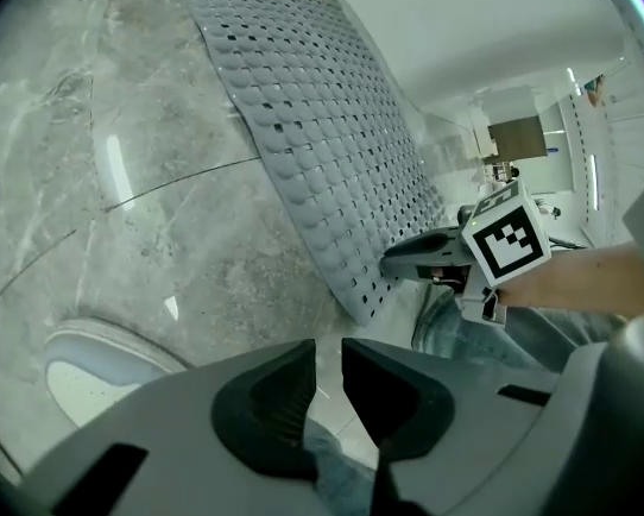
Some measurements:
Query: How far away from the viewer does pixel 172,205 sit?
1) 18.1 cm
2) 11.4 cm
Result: 2) 11.4 cm
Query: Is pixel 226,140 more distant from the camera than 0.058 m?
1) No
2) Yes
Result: 2) Yes
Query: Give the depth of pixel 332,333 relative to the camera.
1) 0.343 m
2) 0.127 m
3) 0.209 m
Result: 3) 0.209 m
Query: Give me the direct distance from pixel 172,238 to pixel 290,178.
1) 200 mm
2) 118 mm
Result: 2) 118 mm
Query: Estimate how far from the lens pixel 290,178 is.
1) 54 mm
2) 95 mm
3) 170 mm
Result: 3) 170 mm
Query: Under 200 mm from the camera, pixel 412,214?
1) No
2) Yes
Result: 1) No
